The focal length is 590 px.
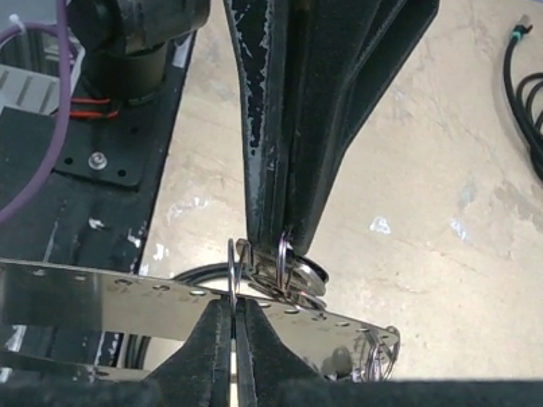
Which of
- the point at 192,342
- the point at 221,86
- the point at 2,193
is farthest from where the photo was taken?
the point at 221,86

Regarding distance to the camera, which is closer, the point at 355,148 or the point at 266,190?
the point at 266,190

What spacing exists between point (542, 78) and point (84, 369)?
0.518 meters

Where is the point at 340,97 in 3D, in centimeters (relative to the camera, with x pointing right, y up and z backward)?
(1.4, 2.1, -11.8)

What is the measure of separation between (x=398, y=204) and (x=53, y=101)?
293mm

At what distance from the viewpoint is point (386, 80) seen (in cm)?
15.1

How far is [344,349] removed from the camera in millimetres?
180

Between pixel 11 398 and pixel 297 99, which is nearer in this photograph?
pixel 11 398

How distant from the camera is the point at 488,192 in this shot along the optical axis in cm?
52.5

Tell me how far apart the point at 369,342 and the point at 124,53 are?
0.879 feet

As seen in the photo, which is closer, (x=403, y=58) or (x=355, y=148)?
(x=403, y=58)

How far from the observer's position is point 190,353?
99mm

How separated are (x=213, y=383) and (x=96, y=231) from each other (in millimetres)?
351

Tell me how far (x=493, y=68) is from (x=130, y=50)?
39.8cm

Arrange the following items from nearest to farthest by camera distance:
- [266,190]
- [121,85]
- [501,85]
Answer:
1. [266,190]
2. [121,85]
3. [501,85]

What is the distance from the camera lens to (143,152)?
0.450 m

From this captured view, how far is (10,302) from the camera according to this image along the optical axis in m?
0.136

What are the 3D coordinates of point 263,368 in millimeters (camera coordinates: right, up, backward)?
(-1, -26, -92)

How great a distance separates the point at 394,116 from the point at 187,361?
1.557 ft

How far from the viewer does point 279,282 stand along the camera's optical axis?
0.145m

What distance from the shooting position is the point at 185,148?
18.54 inches

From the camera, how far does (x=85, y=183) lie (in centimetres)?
43.1

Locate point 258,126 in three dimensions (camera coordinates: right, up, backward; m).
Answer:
(-0.003, 0.016, -0.121)
